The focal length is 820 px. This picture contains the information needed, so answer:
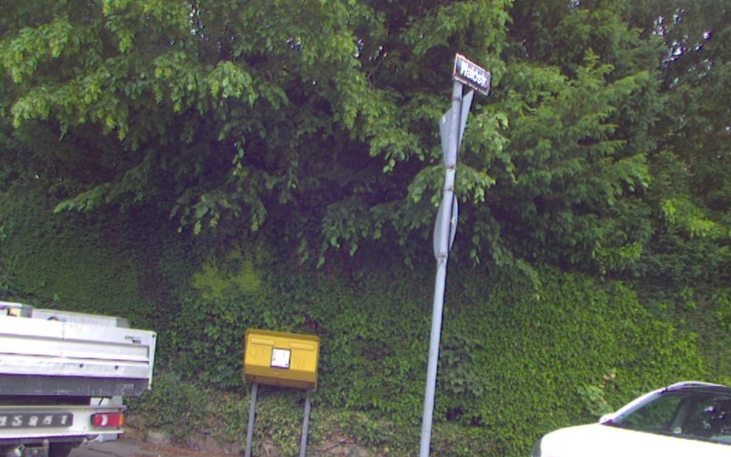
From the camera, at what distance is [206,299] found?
9.61 metres

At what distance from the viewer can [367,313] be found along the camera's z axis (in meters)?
9.57

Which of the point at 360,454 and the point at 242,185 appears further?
the point at 360,454

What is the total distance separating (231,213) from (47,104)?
9.19 feet

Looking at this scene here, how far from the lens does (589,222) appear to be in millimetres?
9351

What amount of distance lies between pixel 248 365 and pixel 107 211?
2524 millimetres

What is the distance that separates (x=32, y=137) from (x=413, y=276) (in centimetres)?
457

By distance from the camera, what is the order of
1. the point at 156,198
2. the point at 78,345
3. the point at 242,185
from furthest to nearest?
the point at 156,198, the point at 242,185, the point at 78,345

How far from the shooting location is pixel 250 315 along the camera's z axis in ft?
31.3

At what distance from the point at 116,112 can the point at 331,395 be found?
3956 millimetres

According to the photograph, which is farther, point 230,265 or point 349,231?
point 230,265

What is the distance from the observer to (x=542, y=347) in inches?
380

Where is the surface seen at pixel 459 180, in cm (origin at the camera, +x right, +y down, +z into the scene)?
(83, -41, 759)

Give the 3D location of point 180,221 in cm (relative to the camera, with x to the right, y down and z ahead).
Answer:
(-221, -8, 973)

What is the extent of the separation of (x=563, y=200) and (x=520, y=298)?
1312 millimetres

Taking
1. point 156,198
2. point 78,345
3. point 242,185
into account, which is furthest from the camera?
point 156,198

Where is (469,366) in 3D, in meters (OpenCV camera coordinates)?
(1.19, 1.54, 9.44)

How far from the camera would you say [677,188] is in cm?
993

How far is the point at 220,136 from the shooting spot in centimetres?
952

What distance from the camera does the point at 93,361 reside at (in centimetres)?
640

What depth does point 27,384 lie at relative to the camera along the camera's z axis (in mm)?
5899

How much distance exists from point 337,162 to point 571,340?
340cm

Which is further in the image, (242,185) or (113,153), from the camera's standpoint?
(113,153)
